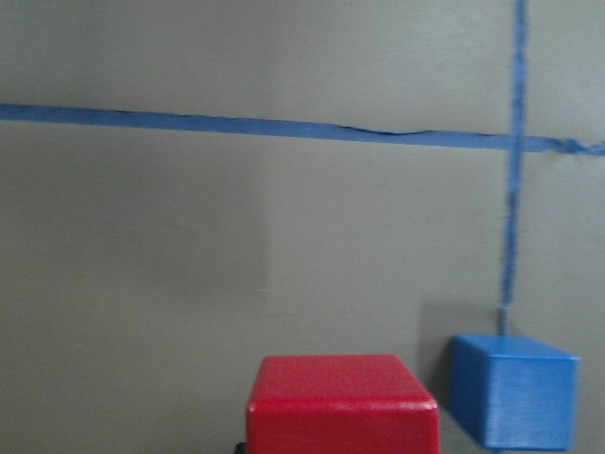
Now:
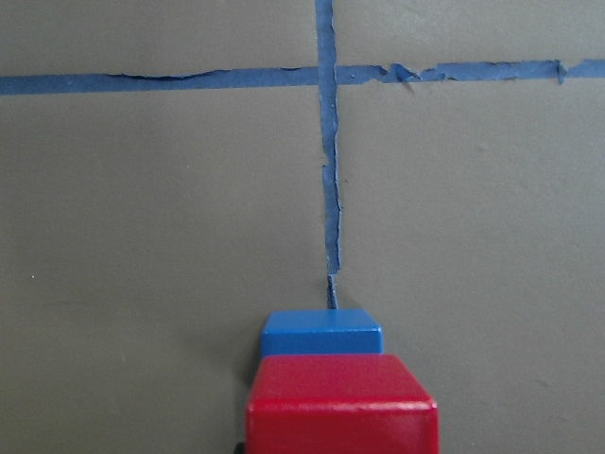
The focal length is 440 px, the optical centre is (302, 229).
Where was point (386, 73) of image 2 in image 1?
[561, 145]
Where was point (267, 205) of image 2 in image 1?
[456, 245]
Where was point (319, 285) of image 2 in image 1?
[491, 314]
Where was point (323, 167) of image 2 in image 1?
[504, 218]
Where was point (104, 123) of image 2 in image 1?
[330, 165]
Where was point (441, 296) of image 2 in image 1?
[588, 331]
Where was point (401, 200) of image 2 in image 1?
[564, 251]
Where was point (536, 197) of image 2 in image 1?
out of view
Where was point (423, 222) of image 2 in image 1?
[580, 271]
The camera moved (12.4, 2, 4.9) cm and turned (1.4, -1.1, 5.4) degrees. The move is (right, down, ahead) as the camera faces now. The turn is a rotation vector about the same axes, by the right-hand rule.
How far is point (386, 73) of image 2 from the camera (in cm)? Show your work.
Match in image 1: (561, 145)
Lens distortion: small
With the camera's turn undone = (561, 145) rotated by (-1.4, 1.1, -5.4) degrees = (562, 131)
Shift in x = 562 − 386 = 176 px
Pixels from centre = 562 − 302 = 260 px
Depth = (focal length × move right − pixels from centre × move ahead) ÷ shift = (440 × 12.4 − 260 × 4.9) ÷ 176 = (5456 − 1274) ÷ 176 = 4182 ÷ 176 = 23.8 cm
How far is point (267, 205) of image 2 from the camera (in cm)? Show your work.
Match in image 1: (456, 245)
Lens distortion: small
With the camera's turn undone = (456, 245) rotated by (-1.4, 1.1, -5.4) degrees = (467, 241)
Shift in x = 467 − 267 = 200 px
Pixels from centre = 467 − 302 = 165 px
Depth = (focal length × move right − pixels from centre × move ahead) ÷ shift = (440 × 12.4 − 165 × 4.9) ÷ 200 = (5456 − 808.5) ÷ 200 = 4647.5 ÷ 200 = 23.2 cm
